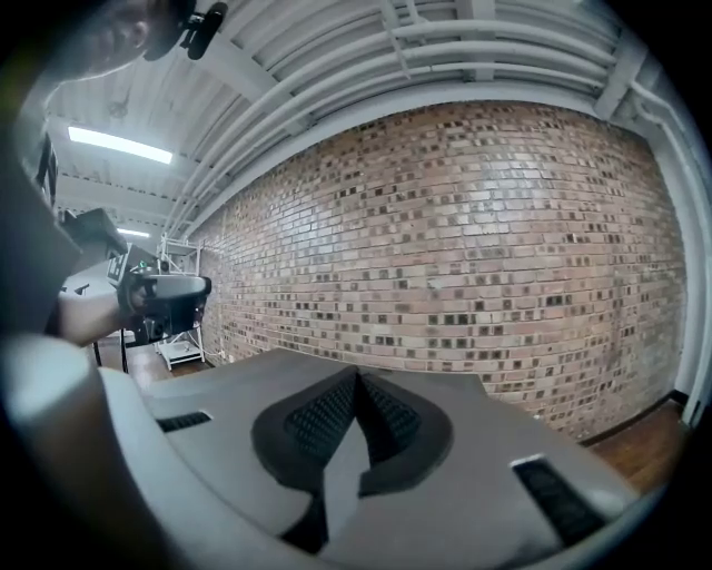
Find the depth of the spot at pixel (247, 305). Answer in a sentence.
The spot at pixel (247, 305) appears at a camera distance of 1435 millimeters.
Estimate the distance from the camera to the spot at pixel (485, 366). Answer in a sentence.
From the look of it, the spot at pixel (485, 366) is 648 millimeters from the camera.
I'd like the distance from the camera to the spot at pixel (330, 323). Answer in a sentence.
From the viewpoint of this photo, the spot at pixel (330, 323) is 1022 millimeters away.
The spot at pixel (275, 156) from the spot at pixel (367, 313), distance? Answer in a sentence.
The direct distance between the spot at pixel (275, 156) and the spot at pixel (367, 313) works out to 1781 millimeters.
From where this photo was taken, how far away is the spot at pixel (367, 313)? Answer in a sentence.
The range from the camera to the spot at pixel (367, 313) is 923 millimeters.
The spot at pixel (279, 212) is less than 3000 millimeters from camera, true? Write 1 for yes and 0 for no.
1
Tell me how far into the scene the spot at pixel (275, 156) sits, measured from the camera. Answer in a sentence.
The range from the camera to the spot at pixel (275, 156) is 1392 millimeters.
